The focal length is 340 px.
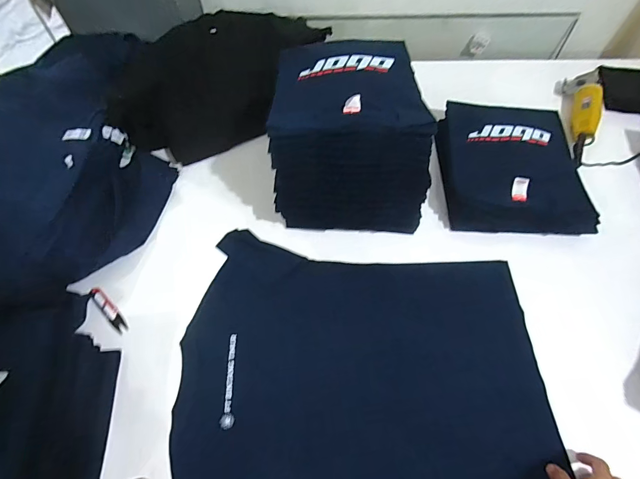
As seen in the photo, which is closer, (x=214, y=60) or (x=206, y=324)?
(x=206, y=324)

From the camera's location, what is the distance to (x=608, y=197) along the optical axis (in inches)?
29.93

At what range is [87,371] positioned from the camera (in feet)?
1.921

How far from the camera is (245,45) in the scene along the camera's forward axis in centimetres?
91.5

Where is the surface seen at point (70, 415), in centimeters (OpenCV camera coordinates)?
(-40.0, 28.3, 54.0)

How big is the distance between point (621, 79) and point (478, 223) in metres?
0.842

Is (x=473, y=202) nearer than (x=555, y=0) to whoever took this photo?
Yes

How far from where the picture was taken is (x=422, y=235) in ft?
2.513

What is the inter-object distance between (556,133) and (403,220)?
0.482 m

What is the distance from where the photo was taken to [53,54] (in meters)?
0.862

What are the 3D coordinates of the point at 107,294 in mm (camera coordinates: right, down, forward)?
(-439, 114, 696)

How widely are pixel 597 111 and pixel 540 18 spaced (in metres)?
0.518

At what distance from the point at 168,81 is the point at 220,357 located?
710 mm

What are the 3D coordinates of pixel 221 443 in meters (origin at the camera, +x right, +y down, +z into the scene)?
(-0.167, 0.346, 0.571)

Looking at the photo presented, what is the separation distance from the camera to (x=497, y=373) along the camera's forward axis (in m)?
0.649

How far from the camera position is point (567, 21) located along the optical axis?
44.95 inches

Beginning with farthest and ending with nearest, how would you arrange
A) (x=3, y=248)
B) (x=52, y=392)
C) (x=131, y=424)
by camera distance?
(x=3, y=248) > (x=131, y=424) > (x=52, y=392)

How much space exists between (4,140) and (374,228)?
0.879m

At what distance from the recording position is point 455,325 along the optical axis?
0.709 metres

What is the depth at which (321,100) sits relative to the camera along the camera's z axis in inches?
24.36

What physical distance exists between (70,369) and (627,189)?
122.4cm

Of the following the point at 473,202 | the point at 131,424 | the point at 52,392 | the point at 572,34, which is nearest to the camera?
the point at 52,392
